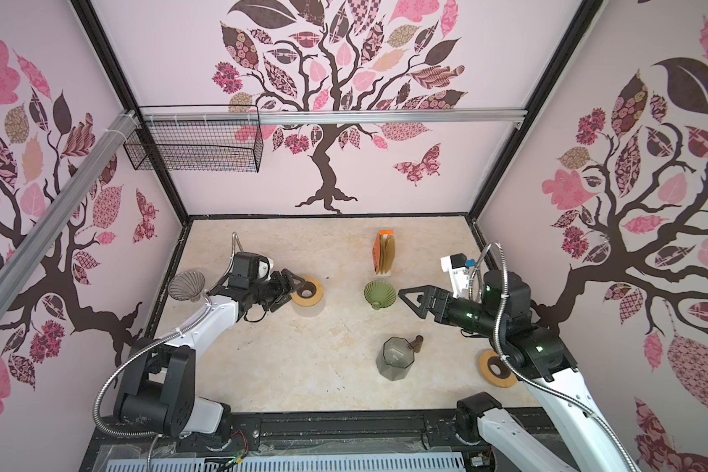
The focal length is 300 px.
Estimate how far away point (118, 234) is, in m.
0.851
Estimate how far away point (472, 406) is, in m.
0.666
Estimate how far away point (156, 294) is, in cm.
105.8
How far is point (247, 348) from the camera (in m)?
0.894
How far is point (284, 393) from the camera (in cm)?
81.7
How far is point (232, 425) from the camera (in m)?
0.753
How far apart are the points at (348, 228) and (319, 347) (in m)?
0.490
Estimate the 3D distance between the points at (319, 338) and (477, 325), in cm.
46.9
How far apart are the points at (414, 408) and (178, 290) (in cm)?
76.5
